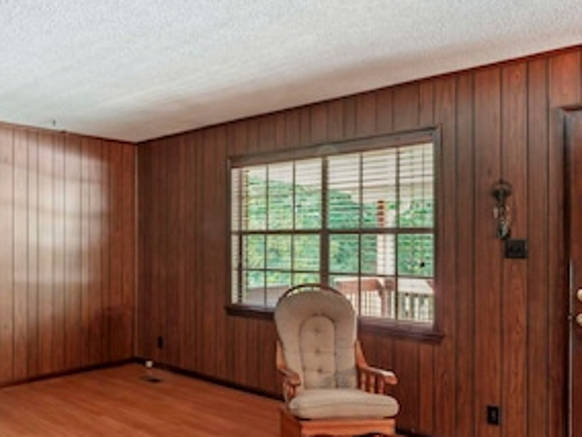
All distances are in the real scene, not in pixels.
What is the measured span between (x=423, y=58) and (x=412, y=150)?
2.53 ft

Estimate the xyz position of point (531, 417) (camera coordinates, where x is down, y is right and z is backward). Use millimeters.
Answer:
(1207, 1415, -3674)

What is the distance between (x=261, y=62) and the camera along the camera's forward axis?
11.6 feet

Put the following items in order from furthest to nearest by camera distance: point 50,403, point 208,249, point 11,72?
1. point 208,249
2. point 50,403
3. point 11,72

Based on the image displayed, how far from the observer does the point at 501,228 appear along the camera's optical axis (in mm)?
3792

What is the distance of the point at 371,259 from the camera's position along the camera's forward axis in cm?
439

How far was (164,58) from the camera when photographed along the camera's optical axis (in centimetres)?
336

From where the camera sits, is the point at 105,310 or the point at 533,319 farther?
the point at 105,310

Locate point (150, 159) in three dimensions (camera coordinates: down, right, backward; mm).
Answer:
(-670, -1608, -6063)

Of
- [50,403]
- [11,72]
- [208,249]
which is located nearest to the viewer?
[11,72]

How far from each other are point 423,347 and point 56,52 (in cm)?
313

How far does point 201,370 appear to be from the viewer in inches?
216

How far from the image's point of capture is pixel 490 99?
3.86m

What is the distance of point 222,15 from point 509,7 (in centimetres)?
138

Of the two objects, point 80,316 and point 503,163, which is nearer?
point 503,163

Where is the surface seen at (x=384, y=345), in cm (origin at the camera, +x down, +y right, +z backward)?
(93, 64, -427)

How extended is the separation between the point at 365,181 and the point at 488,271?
1.11 metres

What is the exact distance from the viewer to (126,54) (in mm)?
3258

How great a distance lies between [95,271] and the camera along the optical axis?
5.74 meters

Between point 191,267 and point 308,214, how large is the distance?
1.52 m

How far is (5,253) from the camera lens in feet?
16.1

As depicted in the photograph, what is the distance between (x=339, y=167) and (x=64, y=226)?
2881mm
